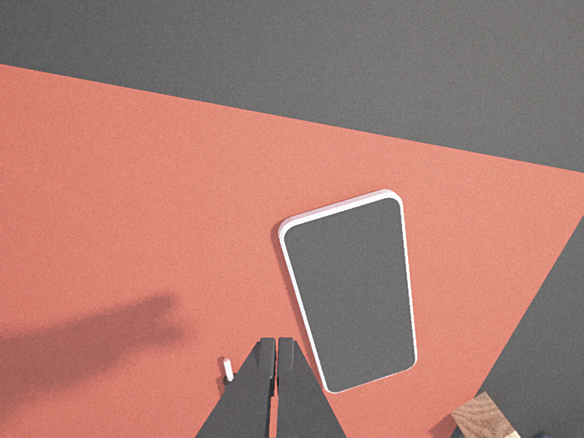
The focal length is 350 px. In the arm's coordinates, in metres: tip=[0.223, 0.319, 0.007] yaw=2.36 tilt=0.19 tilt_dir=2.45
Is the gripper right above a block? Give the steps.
Block: at (483, 419)
Going straight down, the gripper lands at: (260, 253)
Gap right in the image ≈ 0.169 m
Gap up in the image ≈ -0.173 m
Image right, in the arm's axes = (cos(yaw), sin(yaw)) = (cos(2.36), sin(2.36)) = (-0.710, 0.704)
Image up, in the arm's axes = (-sin(yaw), cos(yaw)) = (-0.704, -0.710)
Move = gap right × image right + gap up × image up = 0.169 × (-0.710, 0.704) + (-0.173) × (-0.704, -0.710) = (0.002, 0.242) m
New position = tip + move = (0.223, 0.319) + (0.002, 0.242) = (0.225, 0.561) m
Length of the move = √(0.002² + 0.242²) = 0.242 m
Lined up (within 0.02 m)? 0.242 ≥ 0.02, so no
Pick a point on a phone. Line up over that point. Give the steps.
Phone: at (354, 288)
Going straight down, the gripper lands at: (260, 253)
Gap right in the image ≈ 0.054 m
Gap up in the image ≈ -0.028 m
Image right, in the arm's axes = (cos(yaw), sin(yaw)) = (cos(2.36), sin(2.36)) = (-0.710, 0.704)
Image up, in the arm's axes = (-sin(yaw), cos(yaw)) = (-0.704, -0.710)
Move = gap right × image right + gap up × image up = 0.054 × (-0.710, 0.704) + (-0.028) × (-0.704, -0.710) = (-0.019, 0.058) m
New position = tip + move = (0.223, 0.319) + (-0.019, 0.058) = (0.204, 0.377) m
Length of the move = √((-0.019)² + 0.058²) = 0.061 m
Lined up already (within 0.02 m)? 0.061 ≥ 0.02, so no
